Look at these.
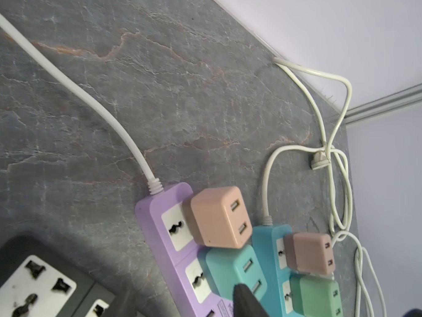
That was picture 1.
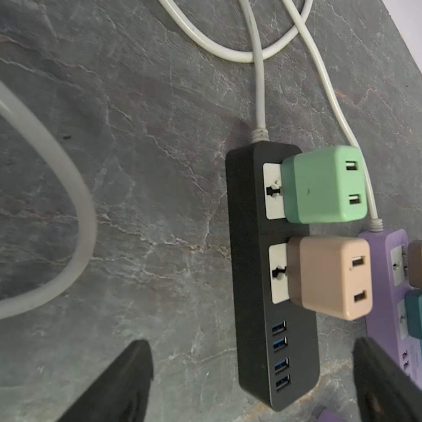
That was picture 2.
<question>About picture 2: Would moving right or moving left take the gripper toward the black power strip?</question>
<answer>right</answer>
